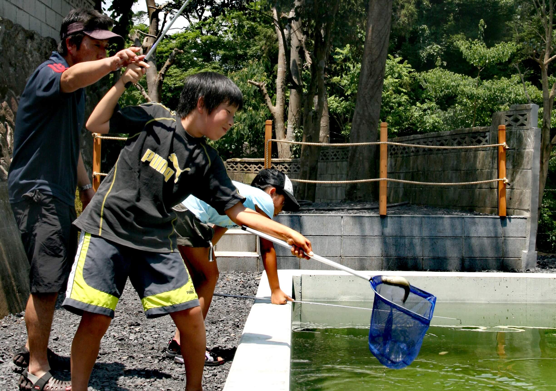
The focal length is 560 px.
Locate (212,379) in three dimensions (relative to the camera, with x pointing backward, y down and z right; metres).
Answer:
(-3.15, 1.04, -0.37)

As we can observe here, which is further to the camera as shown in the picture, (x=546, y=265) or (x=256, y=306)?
(x=546, y=265)

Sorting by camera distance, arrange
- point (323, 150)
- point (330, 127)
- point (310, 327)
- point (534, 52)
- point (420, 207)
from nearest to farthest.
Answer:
point (310, 327)
point (420, 207)
point (534, 52)
point (323, 150)
point (330, 127)

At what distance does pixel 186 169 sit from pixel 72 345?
869 millimetres

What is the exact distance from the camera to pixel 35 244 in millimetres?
2750

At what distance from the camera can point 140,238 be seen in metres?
2.36

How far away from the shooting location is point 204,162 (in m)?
2.54

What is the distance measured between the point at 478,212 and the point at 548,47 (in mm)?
5867

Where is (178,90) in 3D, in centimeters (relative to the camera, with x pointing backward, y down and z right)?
(-2598, -489, -462)

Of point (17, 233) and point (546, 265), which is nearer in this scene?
point (17, 233)

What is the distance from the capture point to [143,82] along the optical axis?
1029 inches

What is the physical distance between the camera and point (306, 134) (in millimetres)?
13398

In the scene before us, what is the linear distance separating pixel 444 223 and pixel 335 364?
3941 mm

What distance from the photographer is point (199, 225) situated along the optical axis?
134 inches

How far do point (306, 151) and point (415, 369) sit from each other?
30.1 ft

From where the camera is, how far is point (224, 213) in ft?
8.91

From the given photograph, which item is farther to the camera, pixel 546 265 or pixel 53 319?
pixel 546 265

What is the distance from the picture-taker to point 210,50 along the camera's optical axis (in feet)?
85.3

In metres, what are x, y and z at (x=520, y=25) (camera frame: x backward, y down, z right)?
(-26.41, -8.06, 11.46)

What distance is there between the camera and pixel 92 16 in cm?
286

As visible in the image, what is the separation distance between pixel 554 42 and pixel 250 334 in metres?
18.6

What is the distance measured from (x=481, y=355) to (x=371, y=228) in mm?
3175

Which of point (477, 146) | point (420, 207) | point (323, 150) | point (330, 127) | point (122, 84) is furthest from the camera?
point (330, 127)
